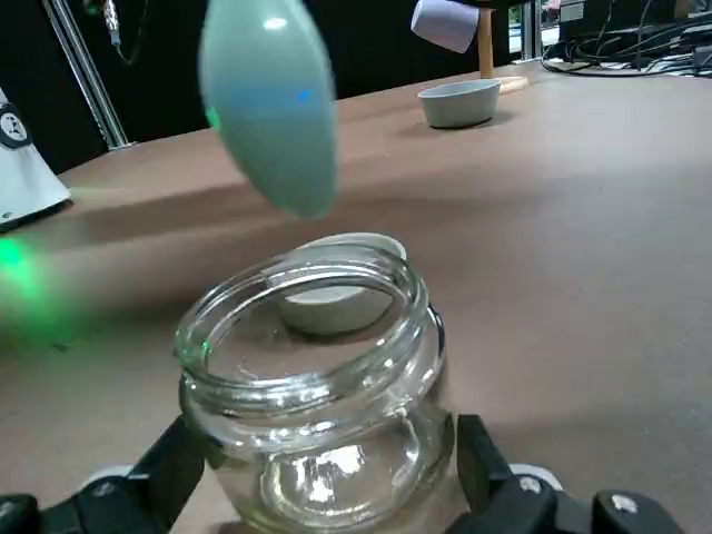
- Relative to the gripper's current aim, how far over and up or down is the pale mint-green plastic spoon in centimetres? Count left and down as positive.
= +2.9, -12.1
